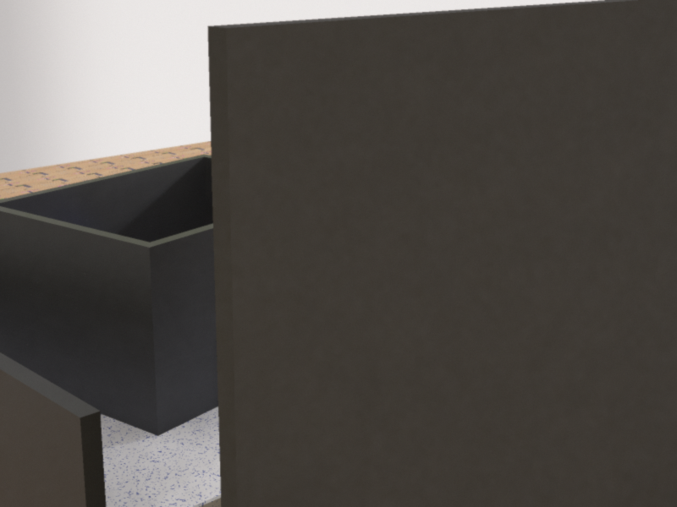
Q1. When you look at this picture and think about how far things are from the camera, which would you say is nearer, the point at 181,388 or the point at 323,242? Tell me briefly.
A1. The nearer one is the point at 323,242.

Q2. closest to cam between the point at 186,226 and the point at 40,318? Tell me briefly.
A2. The point at 40,318 is the nearer one.

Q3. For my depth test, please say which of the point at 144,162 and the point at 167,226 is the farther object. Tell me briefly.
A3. The point at 144,162 is the farther one.

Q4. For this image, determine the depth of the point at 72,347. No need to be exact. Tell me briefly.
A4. It's 1.3 m away.

